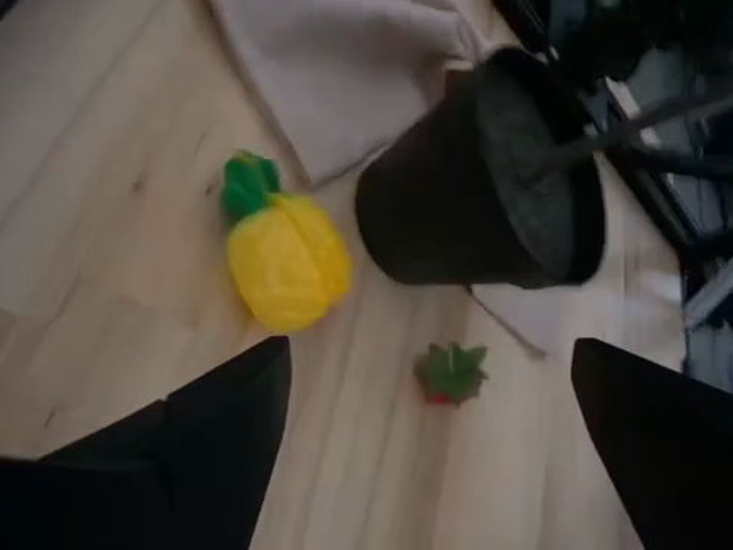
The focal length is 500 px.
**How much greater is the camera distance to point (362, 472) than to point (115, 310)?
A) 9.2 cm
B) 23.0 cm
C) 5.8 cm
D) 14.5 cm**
C)

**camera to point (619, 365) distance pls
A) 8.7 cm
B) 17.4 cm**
A)

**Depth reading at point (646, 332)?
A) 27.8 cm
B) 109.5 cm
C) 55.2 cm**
C)

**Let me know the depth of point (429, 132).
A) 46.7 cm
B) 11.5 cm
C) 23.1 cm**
C)

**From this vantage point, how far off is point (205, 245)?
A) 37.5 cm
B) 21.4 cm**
B)

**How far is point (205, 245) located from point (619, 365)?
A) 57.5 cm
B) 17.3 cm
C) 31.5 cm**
B)

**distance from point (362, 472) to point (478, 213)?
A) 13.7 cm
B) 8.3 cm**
A)

